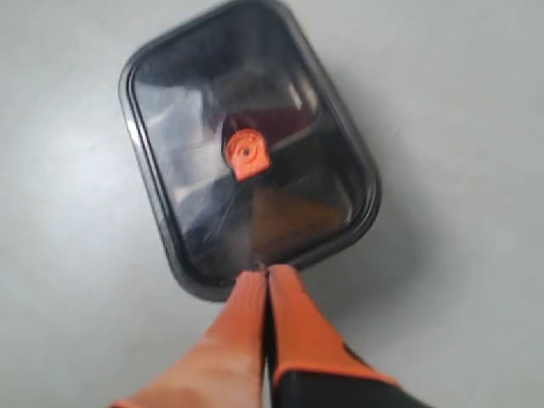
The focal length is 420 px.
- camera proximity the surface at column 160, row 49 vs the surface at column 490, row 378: the surface at column 490, row 378
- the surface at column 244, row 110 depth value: 31.3 cm
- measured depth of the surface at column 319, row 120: 29.2 cm
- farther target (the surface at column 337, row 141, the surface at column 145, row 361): the surface at column 145, row 361
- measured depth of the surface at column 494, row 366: 28.7 cm
